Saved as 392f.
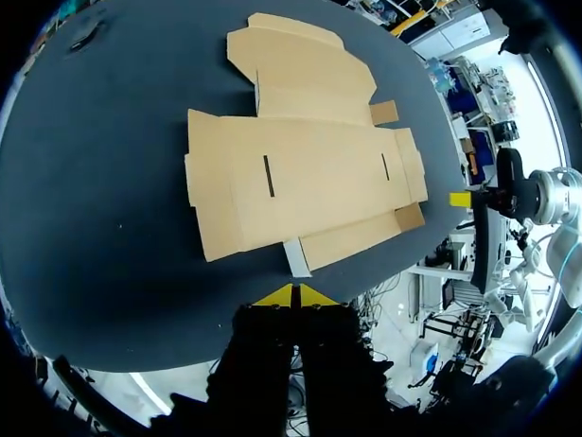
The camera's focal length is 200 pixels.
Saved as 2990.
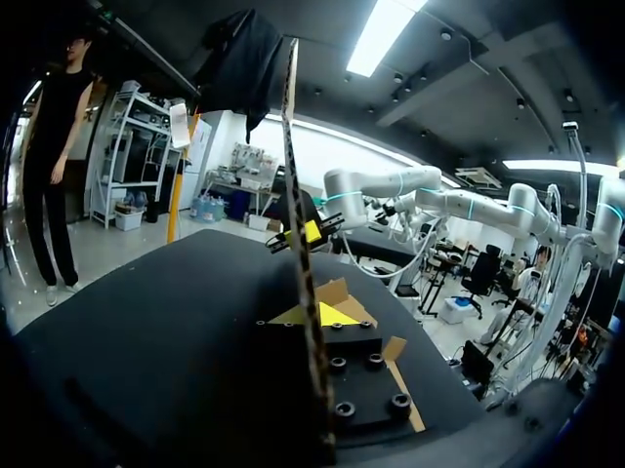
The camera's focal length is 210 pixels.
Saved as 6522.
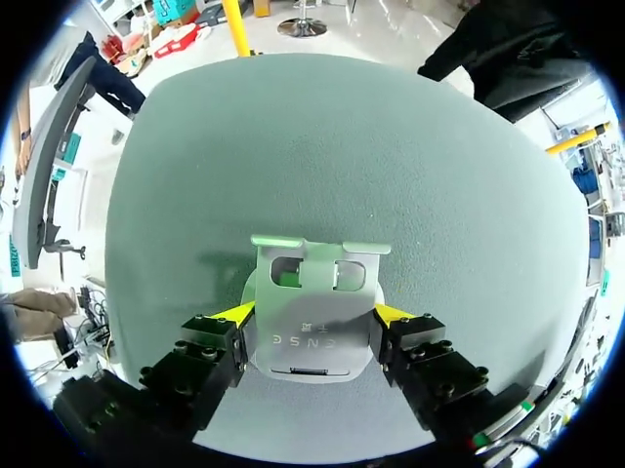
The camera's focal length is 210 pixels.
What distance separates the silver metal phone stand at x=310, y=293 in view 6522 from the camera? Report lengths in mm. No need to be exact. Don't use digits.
ninety-three millimetres
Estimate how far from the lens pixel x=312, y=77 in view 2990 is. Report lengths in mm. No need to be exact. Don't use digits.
three thousand two hundred forty-three millimetres
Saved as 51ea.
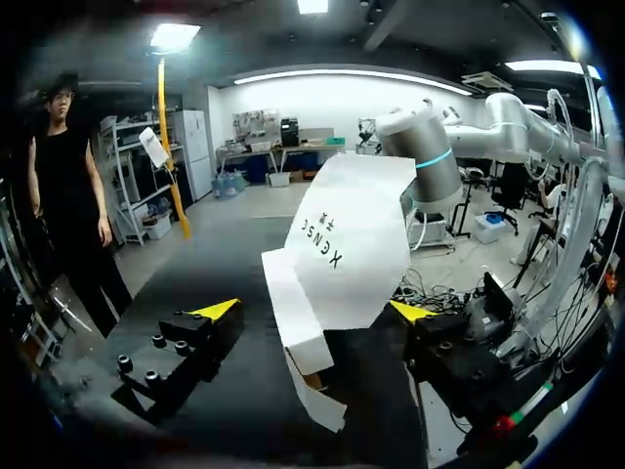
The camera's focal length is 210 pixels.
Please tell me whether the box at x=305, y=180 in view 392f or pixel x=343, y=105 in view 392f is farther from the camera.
pixel x=343, y=105 in view 392f
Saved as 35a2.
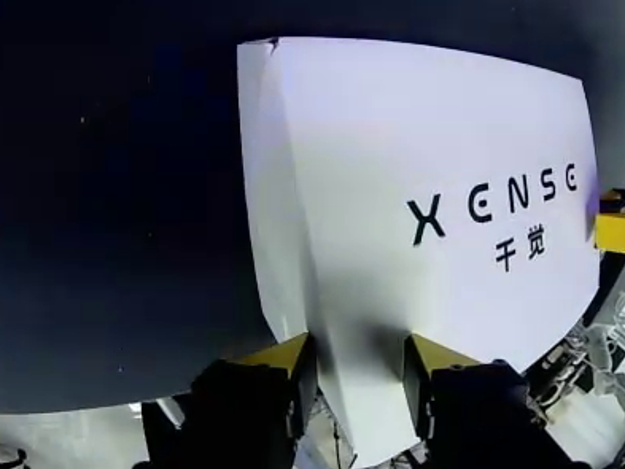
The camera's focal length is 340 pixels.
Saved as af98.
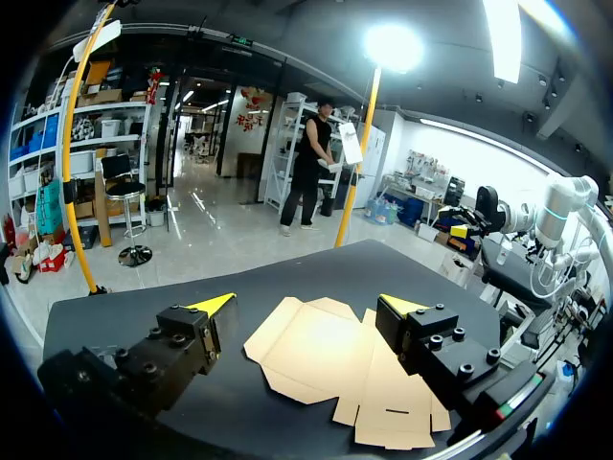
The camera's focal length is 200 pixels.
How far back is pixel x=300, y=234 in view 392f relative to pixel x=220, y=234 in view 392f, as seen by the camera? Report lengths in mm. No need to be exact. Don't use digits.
forty-nine millimetres
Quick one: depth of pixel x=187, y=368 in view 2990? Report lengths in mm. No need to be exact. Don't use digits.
one hundred sixty-six millimetres
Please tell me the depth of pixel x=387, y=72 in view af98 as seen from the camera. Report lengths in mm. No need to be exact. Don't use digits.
two thousand nine hundred ninety millimetres
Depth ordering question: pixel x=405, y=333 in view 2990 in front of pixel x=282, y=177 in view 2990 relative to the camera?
yep
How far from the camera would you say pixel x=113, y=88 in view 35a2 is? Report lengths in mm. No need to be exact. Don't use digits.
one hundred four millimetres
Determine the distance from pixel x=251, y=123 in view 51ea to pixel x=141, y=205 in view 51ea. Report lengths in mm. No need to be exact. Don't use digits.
three thousand two hundred eighteen millimetres
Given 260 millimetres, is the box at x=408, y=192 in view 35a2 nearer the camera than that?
yep
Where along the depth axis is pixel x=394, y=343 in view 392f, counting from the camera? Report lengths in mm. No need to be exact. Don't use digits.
one thousand four hundred forty-four millimetres
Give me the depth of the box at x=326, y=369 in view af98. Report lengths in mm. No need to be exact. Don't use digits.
two hundred seventy-one millimetres
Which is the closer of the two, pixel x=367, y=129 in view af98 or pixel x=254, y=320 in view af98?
pixel x=254, y=320 in view af98
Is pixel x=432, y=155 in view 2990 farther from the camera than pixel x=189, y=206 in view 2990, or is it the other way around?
pixel x=432, y=155 in view 2990
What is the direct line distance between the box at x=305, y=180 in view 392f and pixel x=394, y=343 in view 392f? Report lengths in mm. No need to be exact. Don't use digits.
one thousand nine hundred ninety-five millimetres
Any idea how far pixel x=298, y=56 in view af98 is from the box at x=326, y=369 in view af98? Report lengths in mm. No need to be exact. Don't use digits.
three thousand eight hundred five millimetres
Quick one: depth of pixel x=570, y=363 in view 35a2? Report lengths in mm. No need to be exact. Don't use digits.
one thousand four hundred fifty-seven millimetres
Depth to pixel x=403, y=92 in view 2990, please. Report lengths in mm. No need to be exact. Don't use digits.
two thousand seven hundred thirty-three millimetres
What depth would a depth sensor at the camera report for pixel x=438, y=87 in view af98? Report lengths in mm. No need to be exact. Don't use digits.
two thousand seven hundred thirty-four millimetres
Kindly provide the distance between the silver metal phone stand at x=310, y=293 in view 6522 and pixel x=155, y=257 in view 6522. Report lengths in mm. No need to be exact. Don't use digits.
one hundred twenty-four millimetres
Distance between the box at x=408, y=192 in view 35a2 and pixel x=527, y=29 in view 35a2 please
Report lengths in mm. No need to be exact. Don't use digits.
one hundred sixty-seven millimetres
